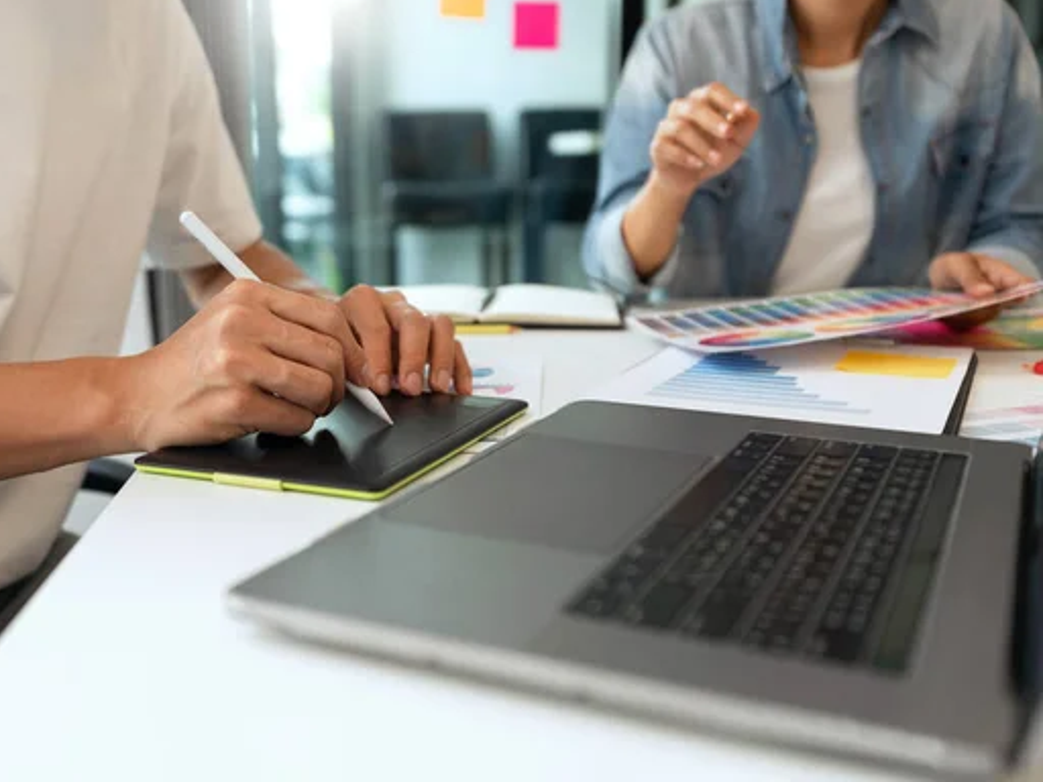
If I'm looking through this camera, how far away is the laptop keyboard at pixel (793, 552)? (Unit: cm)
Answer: Roughly 77.5 centimeters from the viewpoint.
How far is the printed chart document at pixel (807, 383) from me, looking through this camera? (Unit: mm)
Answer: Roughly 1075 millimeters from the viewpoint.
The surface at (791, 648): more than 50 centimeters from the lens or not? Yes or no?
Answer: yes
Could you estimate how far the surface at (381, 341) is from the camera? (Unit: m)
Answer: Maybe 1.034 meters.
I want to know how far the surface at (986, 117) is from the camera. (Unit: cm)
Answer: Close to 152.0 centimeters.
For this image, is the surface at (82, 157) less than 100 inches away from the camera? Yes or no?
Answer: yes
